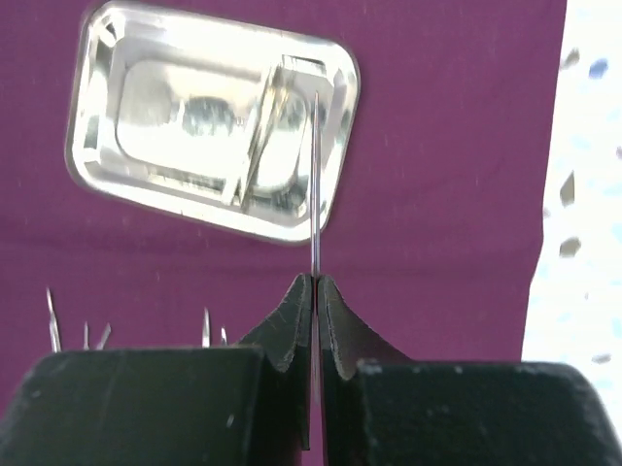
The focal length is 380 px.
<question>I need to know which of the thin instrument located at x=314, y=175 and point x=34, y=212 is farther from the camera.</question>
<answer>Point x=34, y=212.</answer>
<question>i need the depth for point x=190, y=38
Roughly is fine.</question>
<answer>319 mm.</answer>
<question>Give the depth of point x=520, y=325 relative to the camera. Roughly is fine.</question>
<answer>312 mm.</answer>
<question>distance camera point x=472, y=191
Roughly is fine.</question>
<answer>303 mm.</answer>
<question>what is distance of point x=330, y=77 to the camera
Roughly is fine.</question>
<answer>307 mm.</answer>
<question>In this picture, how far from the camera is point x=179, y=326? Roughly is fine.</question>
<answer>358 mm.</answer>
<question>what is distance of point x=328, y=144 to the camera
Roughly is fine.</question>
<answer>314 mm.</answer>
